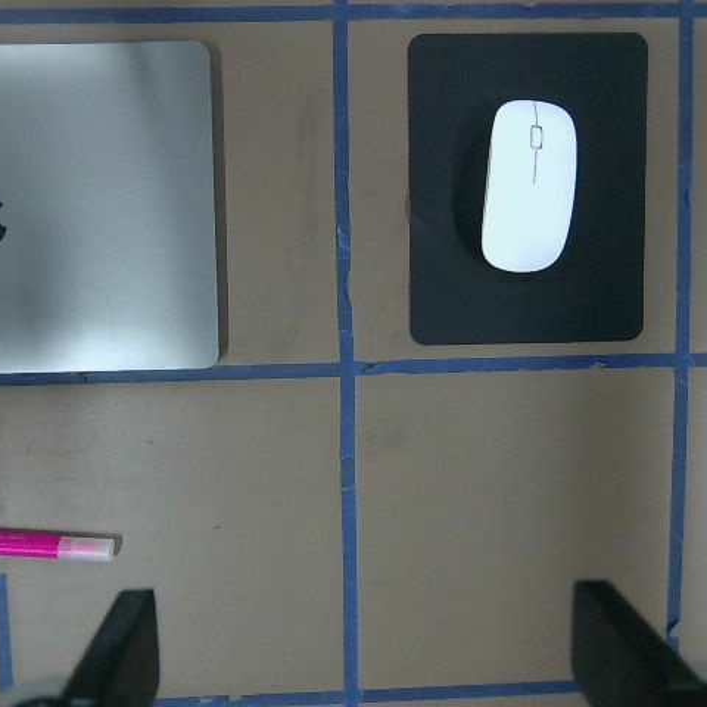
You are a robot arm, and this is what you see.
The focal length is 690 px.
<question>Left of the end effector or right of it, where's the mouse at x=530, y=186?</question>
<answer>right</answer>
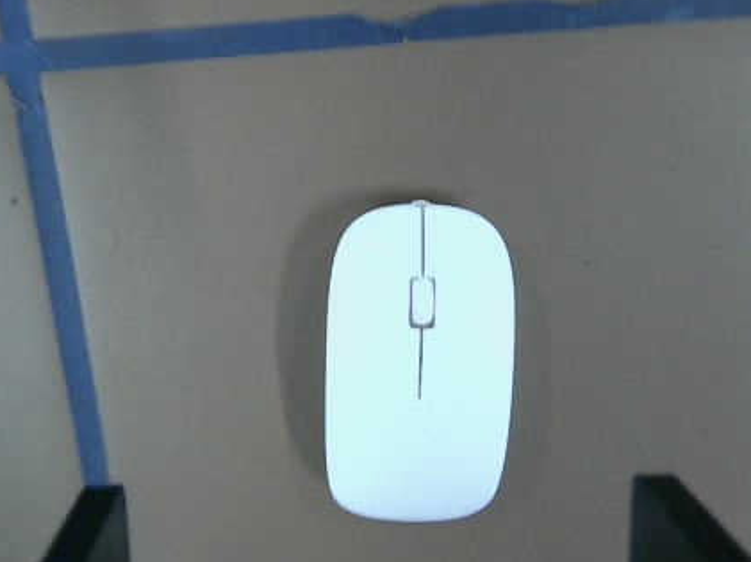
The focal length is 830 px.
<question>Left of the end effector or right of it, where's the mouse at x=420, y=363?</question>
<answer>right</answer>
